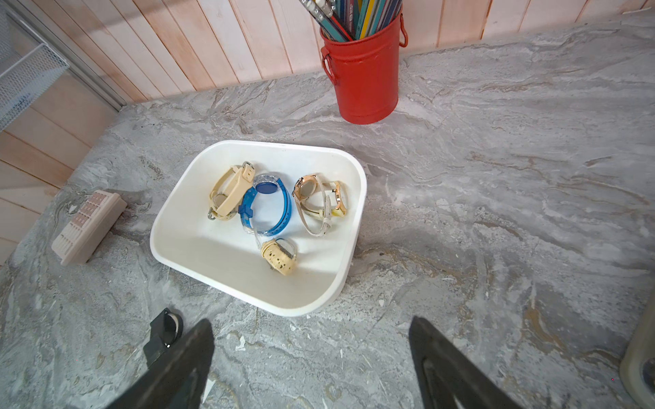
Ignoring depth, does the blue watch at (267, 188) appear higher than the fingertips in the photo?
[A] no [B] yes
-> B
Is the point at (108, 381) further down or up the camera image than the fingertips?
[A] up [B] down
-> B
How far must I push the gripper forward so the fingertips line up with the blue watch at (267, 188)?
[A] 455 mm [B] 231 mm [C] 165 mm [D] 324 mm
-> B
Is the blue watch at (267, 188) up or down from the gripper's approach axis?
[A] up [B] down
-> B
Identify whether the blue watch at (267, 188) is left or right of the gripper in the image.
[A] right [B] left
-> B
